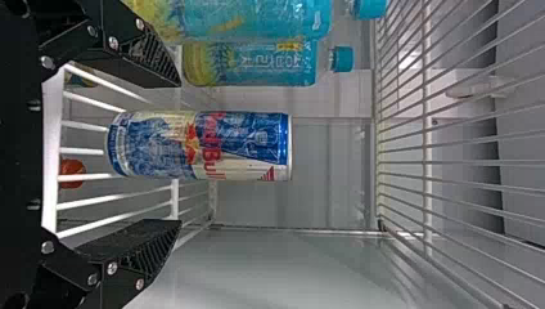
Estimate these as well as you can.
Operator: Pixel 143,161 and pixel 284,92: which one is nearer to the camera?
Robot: Pixel 143,161 is closest.
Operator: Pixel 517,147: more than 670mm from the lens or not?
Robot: no
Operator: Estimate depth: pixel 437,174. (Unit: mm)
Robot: Close to 482mm.
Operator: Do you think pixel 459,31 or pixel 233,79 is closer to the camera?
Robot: Pixel 233,79 is nearer the lens.
